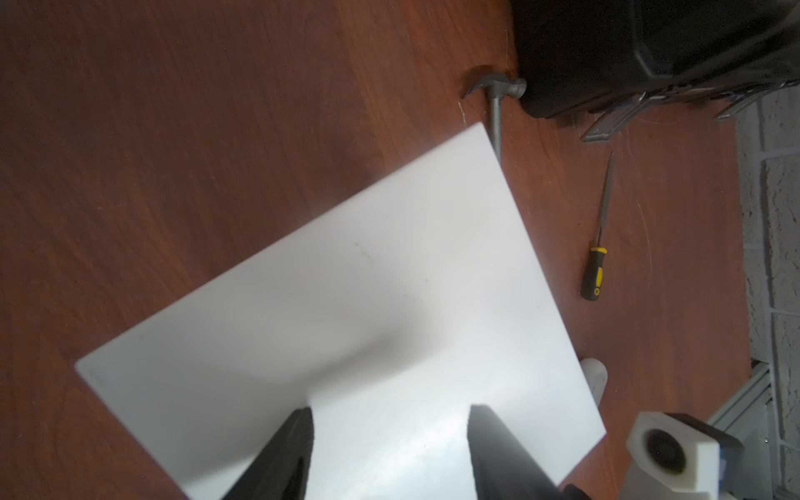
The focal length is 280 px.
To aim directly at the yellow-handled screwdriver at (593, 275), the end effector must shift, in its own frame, down.
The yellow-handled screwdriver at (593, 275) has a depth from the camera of 13.4 inches.
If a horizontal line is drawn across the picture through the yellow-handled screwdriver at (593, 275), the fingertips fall below it.
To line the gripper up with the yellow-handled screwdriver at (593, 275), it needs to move 9.5 inches to the right.
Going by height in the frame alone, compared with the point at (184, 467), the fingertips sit higher.
